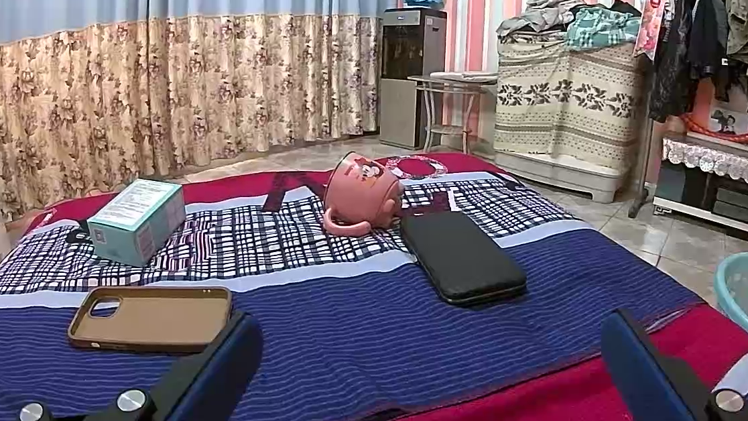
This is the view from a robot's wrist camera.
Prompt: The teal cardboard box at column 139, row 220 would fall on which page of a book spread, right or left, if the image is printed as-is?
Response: left

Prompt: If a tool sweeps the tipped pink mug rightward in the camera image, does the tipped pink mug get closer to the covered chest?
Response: yes

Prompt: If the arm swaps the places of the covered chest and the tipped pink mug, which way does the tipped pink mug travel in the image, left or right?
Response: right

